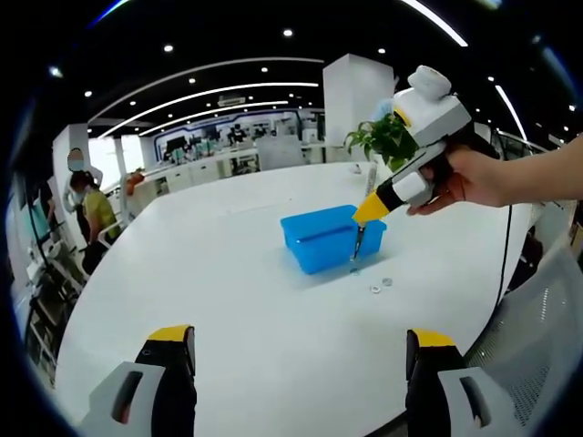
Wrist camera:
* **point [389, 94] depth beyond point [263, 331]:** 219.3cm
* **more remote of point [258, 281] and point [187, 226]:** point [187, 226]
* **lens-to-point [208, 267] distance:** 33.3cm
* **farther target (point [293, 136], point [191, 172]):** point [191, 172]
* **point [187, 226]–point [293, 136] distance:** 156.5cm
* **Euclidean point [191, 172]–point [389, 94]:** 342.1cm
